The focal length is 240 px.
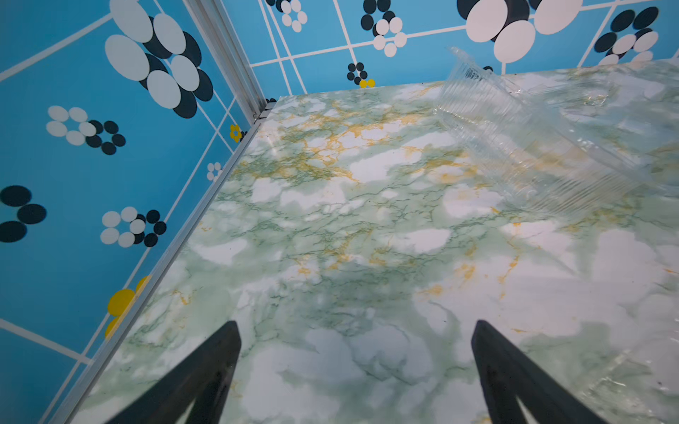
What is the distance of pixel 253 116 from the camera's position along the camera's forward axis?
0.493 m

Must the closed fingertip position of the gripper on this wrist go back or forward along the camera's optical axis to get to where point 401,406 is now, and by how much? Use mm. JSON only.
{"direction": "forward", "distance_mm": 63}

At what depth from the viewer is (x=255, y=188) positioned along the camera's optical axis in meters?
0.326

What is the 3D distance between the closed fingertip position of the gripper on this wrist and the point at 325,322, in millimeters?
116

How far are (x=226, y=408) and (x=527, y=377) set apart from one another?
205mm

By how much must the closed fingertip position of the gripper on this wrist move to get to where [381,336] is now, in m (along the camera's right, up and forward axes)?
(0.024, -0.050, 0.090)

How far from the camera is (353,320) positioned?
19.6 cm

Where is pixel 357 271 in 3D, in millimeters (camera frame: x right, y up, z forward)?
(7, -63, 222)

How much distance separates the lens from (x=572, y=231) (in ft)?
0.681

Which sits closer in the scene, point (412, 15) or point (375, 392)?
point (375, 392)

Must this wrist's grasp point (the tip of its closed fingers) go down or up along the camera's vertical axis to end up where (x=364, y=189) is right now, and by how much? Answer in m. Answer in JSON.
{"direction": "up", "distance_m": 0.062}

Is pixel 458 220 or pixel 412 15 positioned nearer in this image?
pixel 458 220

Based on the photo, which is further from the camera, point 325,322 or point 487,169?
point 487,169

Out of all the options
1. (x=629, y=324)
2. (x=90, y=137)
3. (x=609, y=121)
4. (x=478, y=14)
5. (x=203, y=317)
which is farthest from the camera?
(x=478, y=14)

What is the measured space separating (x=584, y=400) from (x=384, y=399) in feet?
0.394

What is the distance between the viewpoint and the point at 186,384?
0.068 m

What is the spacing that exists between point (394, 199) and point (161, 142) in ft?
1.084

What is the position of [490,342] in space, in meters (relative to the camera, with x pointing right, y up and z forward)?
(0.049, -0.047, 0.084)

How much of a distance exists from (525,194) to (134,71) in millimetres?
478

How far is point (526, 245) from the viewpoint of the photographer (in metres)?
0.207

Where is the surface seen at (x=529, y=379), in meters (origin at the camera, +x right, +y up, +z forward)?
(0.050, -0.048, 0.067)

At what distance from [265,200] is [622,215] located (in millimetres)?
363

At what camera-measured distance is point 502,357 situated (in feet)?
0.252

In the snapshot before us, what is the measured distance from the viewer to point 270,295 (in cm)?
22.4

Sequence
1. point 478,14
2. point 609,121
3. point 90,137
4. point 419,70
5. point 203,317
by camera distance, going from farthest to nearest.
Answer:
point 419,70, point 478,14, point 609,121, point 90,137, point 203,317

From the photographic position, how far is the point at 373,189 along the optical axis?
0.923 ft

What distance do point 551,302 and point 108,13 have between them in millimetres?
522
